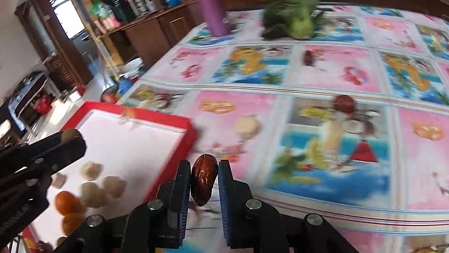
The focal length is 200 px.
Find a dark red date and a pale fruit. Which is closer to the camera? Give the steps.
Dark red date: at (202, 181), depth ≈ 10.7 cm
Pale fruit: at (248, 126), depth ≈ 21.5 cm
Comparison: 10.7 < 21.5
Closer to the camera: dark red date
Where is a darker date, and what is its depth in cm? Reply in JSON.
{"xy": [309, 57], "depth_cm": 26.9}
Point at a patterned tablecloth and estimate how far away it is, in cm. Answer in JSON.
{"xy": [336, 186], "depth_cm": 14.0}
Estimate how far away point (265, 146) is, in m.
0.202
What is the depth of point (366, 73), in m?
0.216
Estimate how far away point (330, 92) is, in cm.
21.8
